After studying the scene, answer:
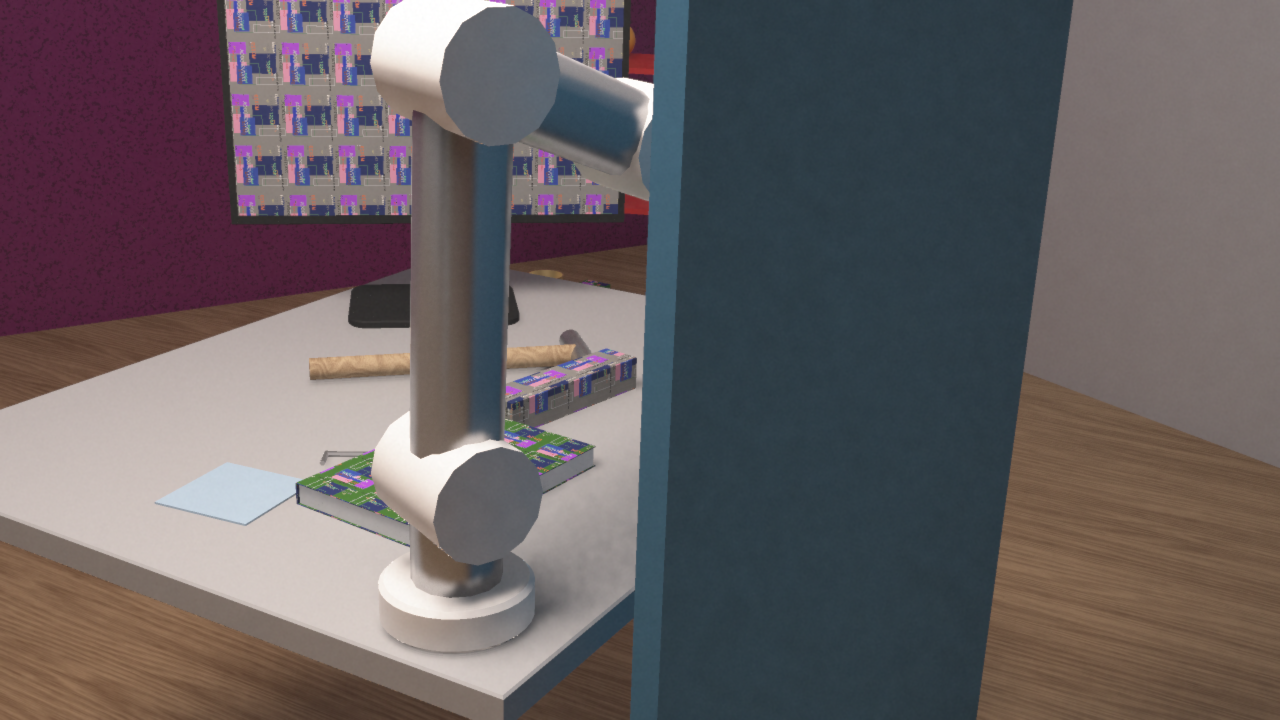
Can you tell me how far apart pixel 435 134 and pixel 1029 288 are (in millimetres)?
930

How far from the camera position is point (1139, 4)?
10.908 ft

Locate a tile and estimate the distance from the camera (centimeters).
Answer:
(233, 494), 125.1 centimeters

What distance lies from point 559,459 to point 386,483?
30.6cm

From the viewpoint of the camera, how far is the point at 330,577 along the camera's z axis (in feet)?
3.654

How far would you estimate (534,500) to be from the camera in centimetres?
101.3

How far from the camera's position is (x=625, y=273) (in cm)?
463.1

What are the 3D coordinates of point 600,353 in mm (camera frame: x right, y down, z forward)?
(-45, -7, 1550)

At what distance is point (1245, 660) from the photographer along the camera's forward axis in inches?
94.23

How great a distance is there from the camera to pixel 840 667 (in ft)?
4.026

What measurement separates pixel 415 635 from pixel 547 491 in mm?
298

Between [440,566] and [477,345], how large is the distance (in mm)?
175

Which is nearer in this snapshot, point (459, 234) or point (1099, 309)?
point (459, 234)

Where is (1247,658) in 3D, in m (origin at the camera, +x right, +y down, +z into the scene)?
(1.072, 0.527, 2.400)

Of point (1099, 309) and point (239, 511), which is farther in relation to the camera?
point (1099, 309)

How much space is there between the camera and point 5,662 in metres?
2.255

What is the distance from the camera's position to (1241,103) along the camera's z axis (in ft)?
10.333

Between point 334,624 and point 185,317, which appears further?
point 185,317
